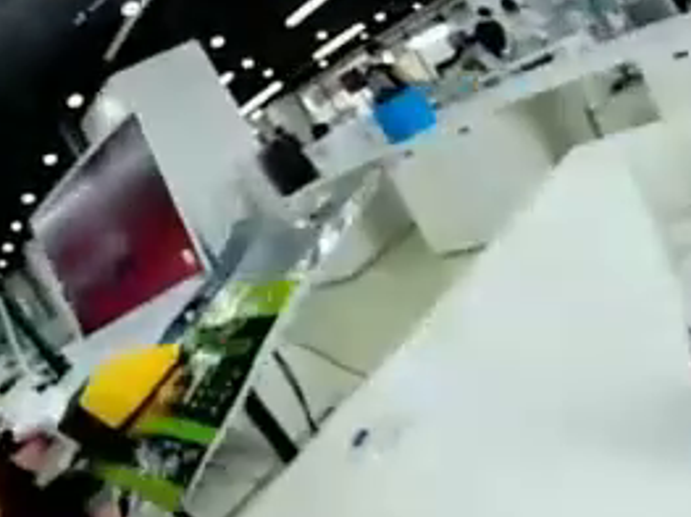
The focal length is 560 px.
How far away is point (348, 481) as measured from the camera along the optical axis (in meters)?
0.477

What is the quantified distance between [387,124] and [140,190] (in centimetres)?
270.0

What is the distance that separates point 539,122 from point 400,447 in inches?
113.84

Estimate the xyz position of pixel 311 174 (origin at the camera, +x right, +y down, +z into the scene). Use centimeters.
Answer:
(-23.2, -57.8, 377.8)

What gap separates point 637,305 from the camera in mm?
491

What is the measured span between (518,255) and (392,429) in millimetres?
358

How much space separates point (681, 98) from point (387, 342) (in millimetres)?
1752

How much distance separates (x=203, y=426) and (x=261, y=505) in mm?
393

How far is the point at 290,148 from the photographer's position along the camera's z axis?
3.790 meters

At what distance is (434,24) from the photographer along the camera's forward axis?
531.5cm

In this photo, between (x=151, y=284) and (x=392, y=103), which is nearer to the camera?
(x=151, y=284)

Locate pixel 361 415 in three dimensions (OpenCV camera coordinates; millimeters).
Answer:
(17, 167, 576)

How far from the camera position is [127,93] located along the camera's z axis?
4.477 meters

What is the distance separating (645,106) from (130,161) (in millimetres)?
4405

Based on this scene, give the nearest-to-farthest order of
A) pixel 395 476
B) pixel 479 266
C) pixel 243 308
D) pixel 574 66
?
pixel 243 308 < pixel 395 476 < pixel 479 266 < pixel 574 66

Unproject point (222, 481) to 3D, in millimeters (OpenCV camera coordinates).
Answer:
(-507, 893, 2085)

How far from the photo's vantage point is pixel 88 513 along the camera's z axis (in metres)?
0.238

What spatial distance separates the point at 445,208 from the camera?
3147 mm

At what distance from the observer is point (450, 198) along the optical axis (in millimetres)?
3095

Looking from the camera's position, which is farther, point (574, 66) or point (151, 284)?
point (574, 66)

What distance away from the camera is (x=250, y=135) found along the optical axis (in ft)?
15.733

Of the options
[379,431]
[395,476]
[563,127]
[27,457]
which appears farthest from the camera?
[563,127]

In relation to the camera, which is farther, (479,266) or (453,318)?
(479,266)
